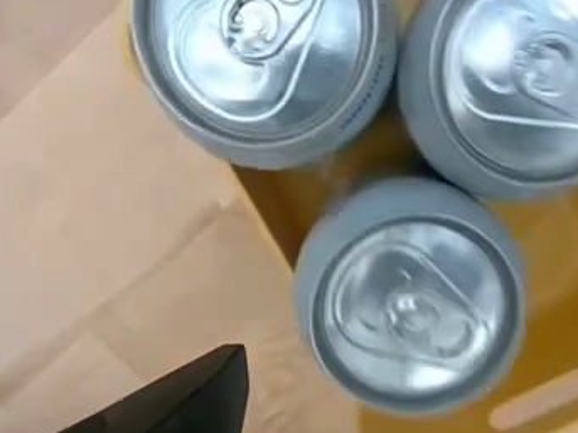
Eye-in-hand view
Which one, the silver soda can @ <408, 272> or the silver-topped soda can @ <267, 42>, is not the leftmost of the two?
the silver soda can
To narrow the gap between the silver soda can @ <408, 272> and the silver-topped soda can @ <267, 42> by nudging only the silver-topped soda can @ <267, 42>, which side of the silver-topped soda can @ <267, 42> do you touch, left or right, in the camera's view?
left
